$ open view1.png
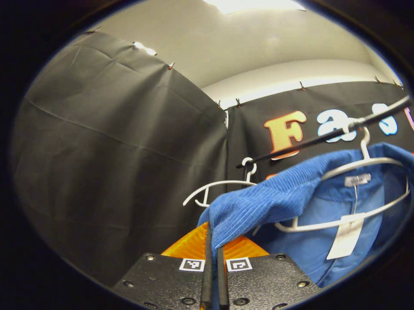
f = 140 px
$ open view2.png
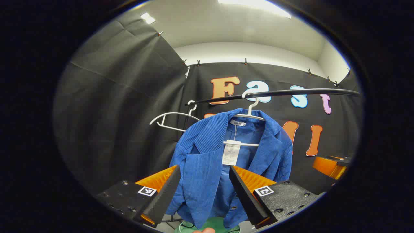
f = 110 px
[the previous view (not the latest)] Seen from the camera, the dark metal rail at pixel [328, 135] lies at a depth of 19 cm.
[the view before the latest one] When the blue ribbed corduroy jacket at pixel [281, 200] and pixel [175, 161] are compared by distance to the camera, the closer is the blue ribbed corduroy jacket at pixel [281, 200].
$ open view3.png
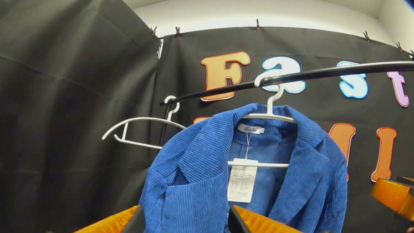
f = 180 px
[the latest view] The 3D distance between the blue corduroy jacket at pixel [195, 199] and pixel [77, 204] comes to 61 cm.
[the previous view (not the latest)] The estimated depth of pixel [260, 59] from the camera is 130 cm.
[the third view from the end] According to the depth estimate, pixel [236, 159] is 90 cm from the camera.
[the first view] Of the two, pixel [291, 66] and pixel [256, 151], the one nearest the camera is pixel [256, 151].
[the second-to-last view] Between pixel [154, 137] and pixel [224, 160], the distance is 65 cm.
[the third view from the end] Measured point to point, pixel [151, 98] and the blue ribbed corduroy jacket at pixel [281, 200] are 70 cm apart.
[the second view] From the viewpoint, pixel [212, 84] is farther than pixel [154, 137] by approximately 22 cm.
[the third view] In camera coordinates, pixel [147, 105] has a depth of 101 cm.
